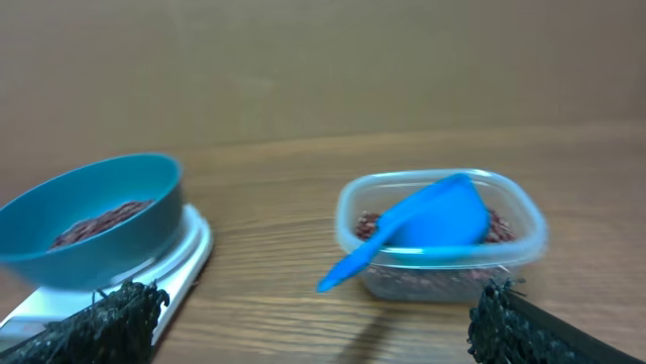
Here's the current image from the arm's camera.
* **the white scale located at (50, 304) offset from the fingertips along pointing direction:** 154 mm
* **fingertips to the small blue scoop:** 171 mm
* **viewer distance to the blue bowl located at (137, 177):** 385 mm
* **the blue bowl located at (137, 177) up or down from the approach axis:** Down
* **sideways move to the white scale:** Left by 253 mm
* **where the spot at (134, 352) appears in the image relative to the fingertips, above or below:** Below
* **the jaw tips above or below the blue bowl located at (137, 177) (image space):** Below
